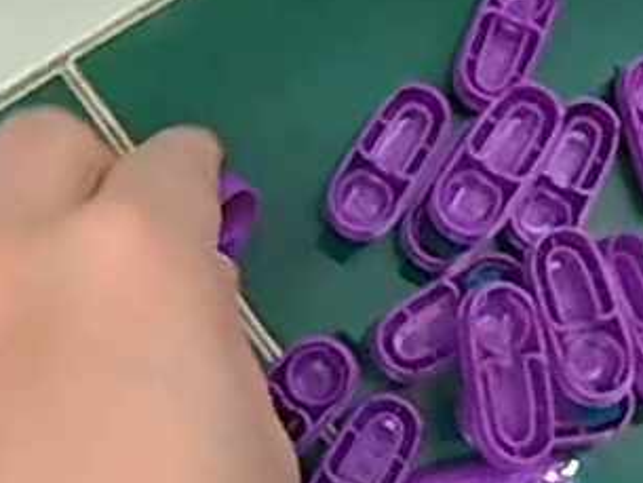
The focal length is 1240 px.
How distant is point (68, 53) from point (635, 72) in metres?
0.118

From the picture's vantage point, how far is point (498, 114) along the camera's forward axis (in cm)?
24.4

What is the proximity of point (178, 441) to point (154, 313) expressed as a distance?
0.057ft

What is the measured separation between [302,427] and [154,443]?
0.246ft

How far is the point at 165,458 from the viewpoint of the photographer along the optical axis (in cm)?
16.4

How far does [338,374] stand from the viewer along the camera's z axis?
24.0 centimetres

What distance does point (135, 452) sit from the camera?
163 millimetres

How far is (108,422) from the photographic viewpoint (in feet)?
0.534

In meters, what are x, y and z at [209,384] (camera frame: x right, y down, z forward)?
(-0.015, 0.019, 0.171)

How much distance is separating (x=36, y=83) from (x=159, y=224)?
9.5cm

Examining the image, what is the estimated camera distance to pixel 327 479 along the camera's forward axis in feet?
0.772

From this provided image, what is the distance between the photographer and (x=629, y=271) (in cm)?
24.5

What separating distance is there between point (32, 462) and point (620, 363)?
117mm

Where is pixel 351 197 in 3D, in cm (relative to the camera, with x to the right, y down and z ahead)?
(0.6, -0.9, 24.8)

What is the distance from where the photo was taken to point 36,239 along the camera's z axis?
0.170 meters

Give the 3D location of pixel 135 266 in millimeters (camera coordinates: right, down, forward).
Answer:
(-25, 3, 170)

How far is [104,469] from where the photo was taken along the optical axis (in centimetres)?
16.1

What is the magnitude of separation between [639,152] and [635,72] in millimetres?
17
